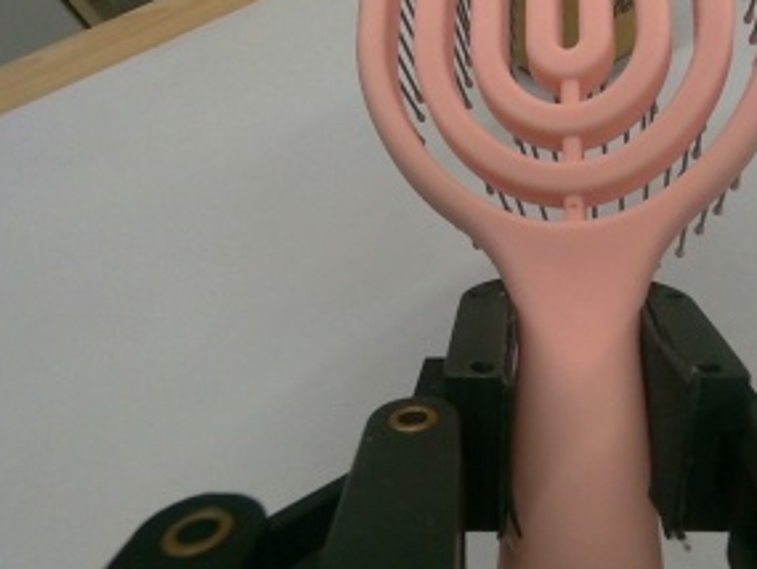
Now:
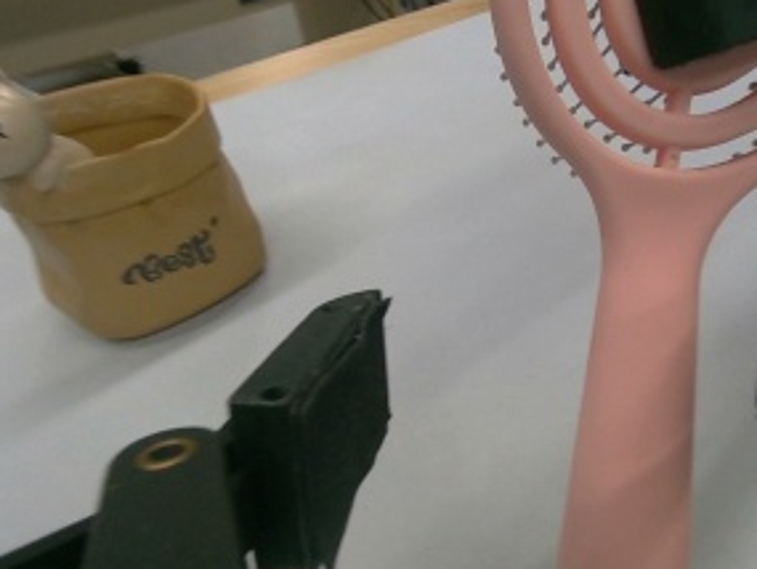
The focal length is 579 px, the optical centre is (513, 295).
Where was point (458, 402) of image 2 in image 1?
out of view
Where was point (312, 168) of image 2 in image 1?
out of view
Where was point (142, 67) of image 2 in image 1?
out of view
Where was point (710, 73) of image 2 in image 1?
moved
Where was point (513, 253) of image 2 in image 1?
out of view
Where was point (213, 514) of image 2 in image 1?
on the gripper
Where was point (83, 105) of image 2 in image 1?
out of view
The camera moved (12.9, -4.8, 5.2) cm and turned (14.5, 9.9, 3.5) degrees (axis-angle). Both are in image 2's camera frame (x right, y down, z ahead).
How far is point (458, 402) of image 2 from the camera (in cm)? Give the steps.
Match in image 1: out of view, so can't triangulate
Estimated depth ≈ 21.2 cm
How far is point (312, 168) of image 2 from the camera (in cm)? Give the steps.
Match in image 1: out of view, so can't triangulate
Estimated depth ≈ 32.4 cm
